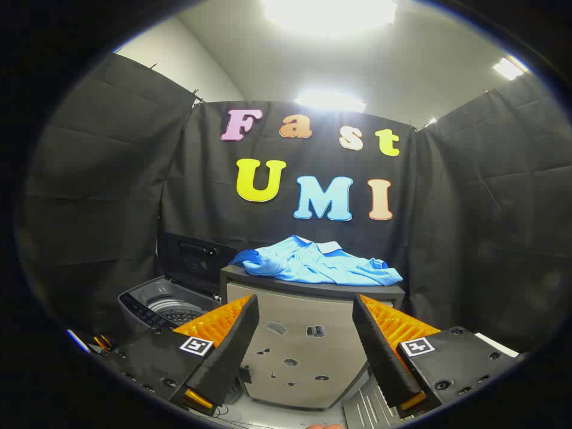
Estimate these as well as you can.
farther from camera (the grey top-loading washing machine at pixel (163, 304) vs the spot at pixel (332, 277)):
The grey top-loading washing machine at pixel (163, 304)
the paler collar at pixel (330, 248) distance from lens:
590 millimetres
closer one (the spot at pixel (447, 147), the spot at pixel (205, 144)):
The spot at pixel (447, 147)
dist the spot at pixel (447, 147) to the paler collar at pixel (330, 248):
1054 millimetres
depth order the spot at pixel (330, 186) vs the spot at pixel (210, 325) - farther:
The spot at pixel (330, 186)
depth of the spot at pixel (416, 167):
1088 millimetres
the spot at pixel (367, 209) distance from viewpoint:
1128 millimetres
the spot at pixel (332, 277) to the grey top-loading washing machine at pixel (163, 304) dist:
715 millimetres
